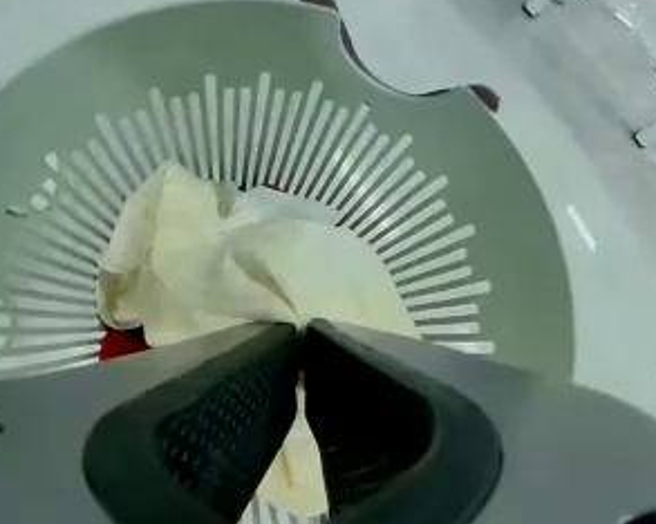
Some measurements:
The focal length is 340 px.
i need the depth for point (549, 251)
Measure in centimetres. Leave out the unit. 18.2
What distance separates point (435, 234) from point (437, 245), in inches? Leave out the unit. 0.4
